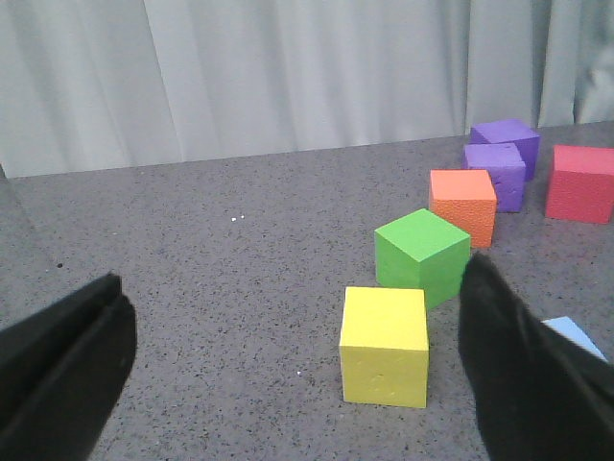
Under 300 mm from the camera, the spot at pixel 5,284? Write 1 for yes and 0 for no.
0
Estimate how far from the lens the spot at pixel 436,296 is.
From the lens, the spot at pixel 436,296 is about 422 mm away.
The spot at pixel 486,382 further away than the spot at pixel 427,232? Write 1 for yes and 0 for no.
0
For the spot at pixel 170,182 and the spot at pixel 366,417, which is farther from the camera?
As for the spot at pixel 170,182 and the spot at pixel 366,417, the farther away is the spot at pixel 170,182.
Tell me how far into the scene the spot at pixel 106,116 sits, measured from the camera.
From the lens, the spot at pixel 106,116 is about 720 mm away.
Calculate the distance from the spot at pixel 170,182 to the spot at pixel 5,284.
From the spot at pixel 170,182 to the spot at pixel 5,284 it is 247 mm.
